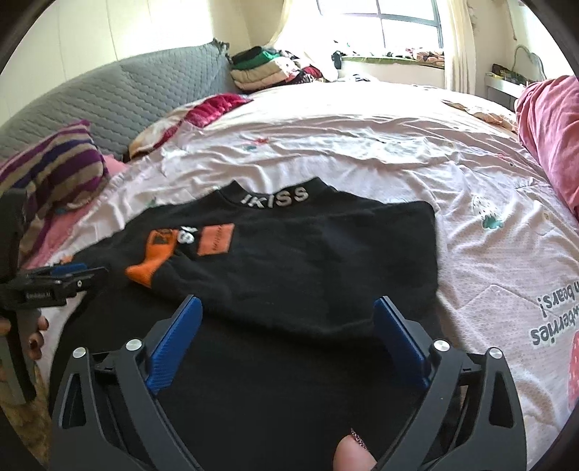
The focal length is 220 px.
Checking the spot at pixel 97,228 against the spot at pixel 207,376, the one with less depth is the spot at pixel 207,376.
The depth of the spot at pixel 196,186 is 0.39 m.
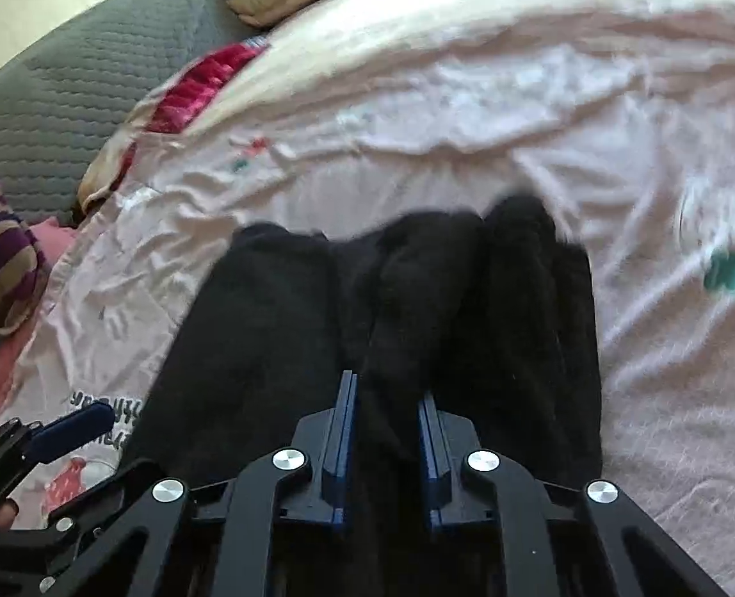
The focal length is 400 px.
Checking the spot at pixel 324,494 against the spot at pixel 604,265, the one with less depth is the spot at pixel 324,494.
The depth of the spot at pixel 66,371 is 0.37 m.
